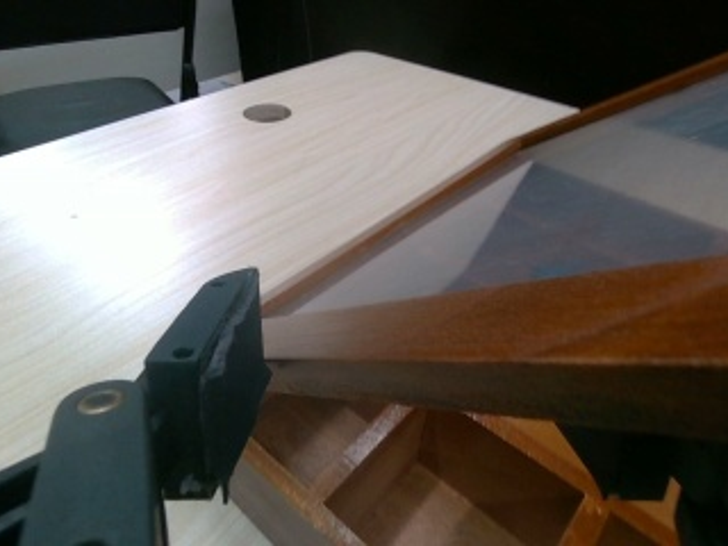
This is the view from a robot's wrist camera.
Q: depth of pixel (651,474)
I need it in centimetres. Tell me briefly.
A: Looks like 7.1 cm.
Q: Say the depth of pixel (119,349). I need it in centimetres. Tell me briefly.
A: 25.2 cm, roughly.
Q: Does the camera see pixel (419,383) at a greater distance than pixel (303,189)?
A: no
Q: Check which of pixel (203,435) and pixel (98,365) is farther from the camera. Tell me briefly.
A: Pixel (98,365), by depth.
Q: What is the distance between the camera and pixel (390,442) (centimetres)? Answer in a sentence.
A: The camera is 17.4 cm from pixel (390,442).
